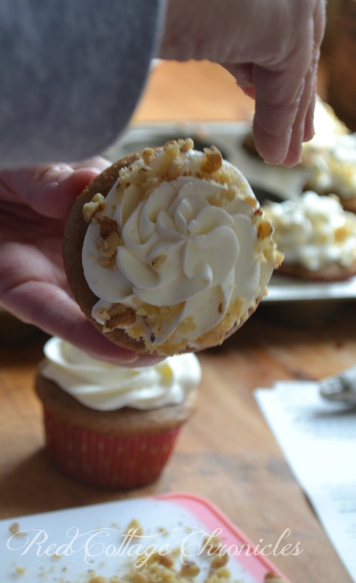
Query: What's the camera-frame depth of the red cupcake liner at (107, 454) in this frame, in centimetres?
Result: roughly 43.7 centimetres
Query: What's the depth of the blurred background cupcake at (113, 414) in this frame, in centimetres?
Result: roughly 43.3 centimetres
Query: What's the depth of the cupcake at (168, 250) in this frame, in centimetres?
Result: roughly 36.2 centimetres
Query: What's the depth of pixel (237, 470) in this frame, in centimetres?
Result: roughly 46.0 centimetres
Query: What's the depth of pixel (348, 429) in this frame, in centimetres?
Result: roughly 49.3 centimetres
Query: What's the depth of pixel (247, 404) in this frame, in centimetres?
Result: roughly 49.8 centimetres
